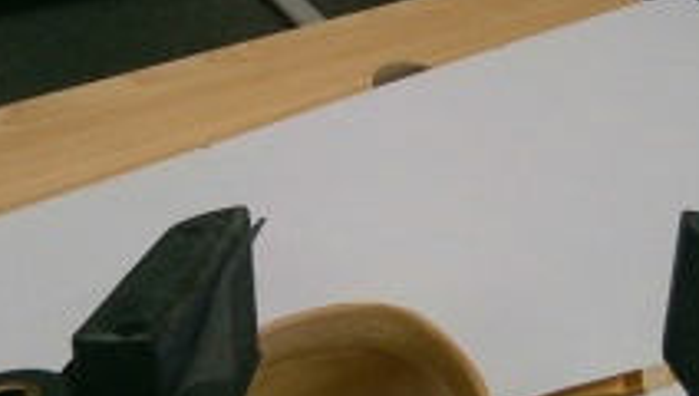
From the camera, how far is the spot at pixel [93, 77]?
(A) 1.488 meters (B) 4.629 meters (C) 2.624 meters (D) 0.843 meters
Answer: A
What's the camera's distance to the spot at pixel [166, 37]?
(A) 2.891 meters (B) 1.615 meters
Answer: B
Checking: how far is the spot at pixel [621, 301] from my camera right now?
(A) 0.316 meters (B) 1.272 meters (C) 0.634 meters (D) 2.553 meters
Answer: A
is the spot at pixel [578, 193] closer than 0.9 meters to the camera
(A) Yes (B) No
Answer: A
